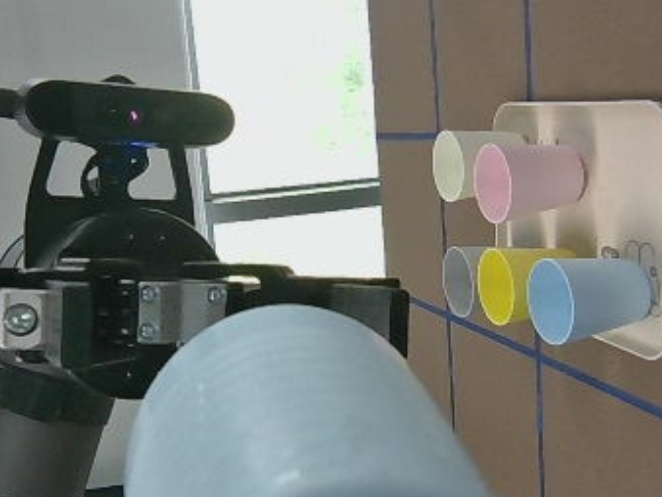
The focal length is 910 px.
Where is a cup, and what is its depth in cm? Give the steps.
Position in the image: (582, 300)
Opposite edges: (529, 301), (651, 301)
Apparent size = 651 - 529 = 122 px
Real size: about 10.1 cm
Distance = focal length * real size / apparent size = 910 * 10.1 / 122 = 75.3 cm
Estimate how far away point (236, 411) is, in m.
0.151
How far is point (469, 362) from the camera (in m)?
1.185
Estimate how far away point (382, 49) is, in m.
1.351
